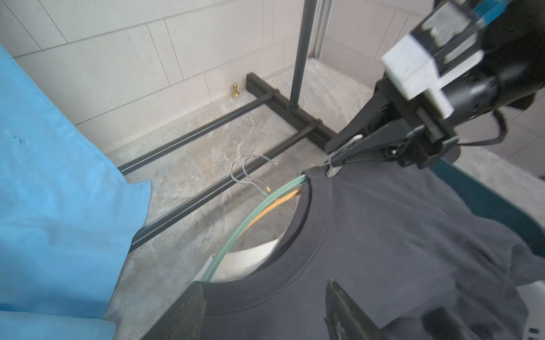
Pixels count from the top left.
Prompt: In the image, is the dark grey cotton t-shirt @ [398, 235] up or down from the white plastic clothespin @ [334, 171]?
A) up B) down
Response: B

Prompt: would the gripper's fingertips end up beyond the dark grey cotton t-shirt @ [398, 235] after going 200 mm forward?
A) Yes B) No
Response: A

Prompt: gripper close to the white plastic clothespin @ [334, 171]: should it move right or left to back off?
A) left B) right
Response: A

